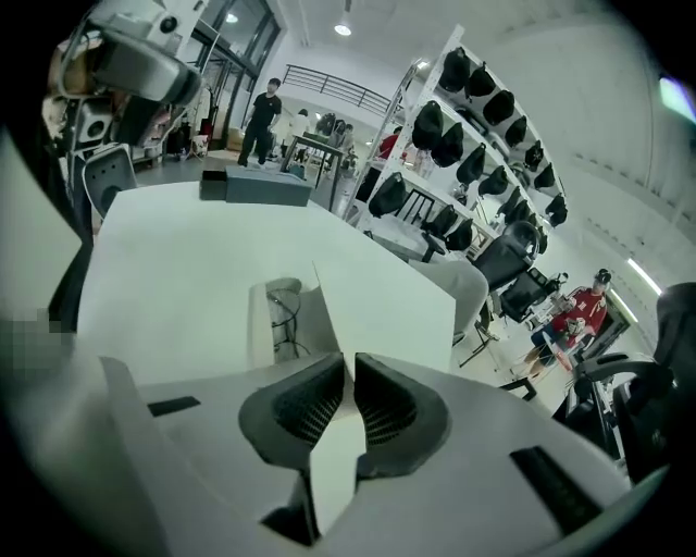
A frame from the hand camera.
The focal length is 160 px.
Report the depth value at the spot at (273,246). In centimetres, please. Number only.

29.9

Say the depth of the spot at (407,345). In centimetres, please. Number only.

23.9

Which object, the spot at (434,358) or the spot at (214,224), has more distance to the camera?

spot at (214,224)

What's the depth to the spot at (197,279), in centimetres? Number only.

17.8

